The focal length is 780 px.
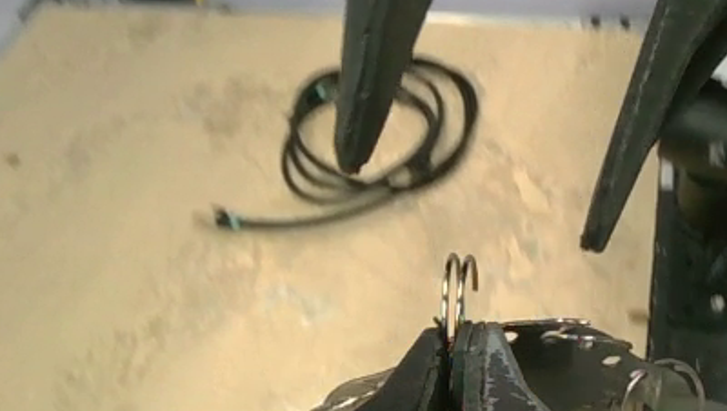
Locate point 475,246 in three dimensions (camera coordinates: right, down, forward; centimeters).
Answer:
(8.9, 3.2, 61.0)

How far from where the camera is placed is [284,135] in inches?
29.08

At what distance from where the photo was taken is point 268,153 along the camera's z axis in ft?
2.391

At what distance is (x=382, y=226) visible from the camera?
2.112ft

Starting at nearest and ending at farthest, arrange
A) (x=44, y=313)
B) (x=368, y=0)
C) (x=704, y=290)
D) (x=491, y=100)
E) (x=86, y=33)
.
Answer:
(x=368, y=0) < (x=704, y=290) < (x=44, y=313) < (x=491, y=100) < (x=86, y=33)

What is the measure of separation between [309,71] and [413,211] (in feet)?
0.726

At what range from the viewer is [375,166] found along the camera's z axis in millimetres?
688

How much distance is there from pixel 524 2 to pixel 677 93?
714 mm

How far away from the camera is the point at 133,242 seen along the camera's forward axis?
692mm

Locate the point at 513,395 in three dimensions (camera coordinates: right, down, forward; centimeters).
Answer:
(2.1, 2.7, 10.8)

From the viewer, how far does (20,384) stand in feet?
2.043

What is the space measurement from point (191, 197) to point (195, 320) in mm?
131

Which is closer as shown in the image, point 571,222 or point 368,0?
point 368,0

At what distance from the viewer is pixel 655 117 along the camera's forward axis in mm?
134

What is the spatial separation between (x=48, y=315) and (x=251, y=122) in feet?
0.779

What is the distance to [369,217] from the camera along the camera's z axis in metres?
0.653

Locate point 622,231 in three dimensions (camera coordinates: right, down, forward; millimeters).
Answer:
(202, 21, 586)

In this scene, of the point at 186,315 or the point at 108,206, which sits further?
the point at 108,206

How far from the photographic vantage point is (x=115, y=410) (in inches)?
23.19

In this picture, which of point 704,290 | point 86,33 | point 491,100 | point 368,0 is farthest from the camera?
point 86,33

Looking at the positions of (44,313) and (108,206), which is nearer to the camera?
(44,313)

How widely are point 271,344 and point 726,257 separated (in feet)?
1.108

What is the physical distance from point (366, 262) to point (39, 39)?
51.5 centimetres
